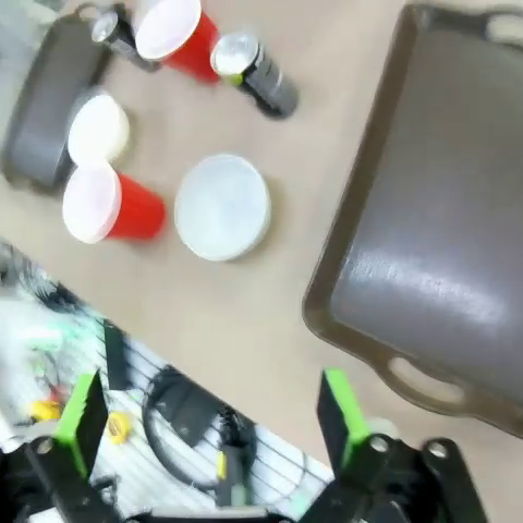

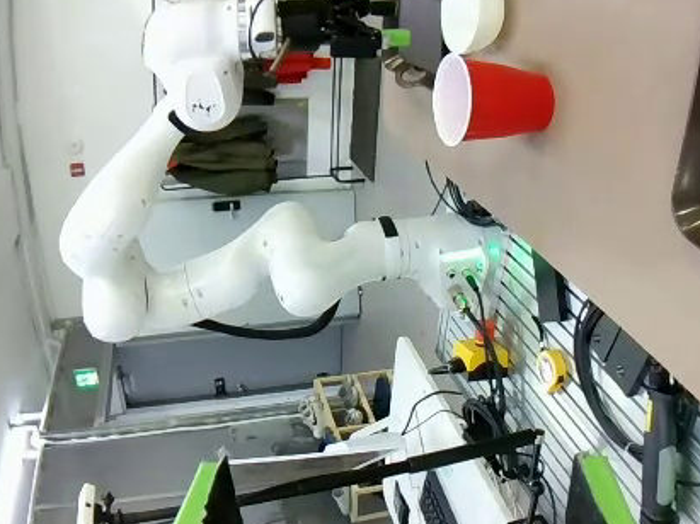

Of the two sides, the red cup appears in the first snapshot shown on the left.
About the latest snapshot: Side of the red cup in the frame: right.
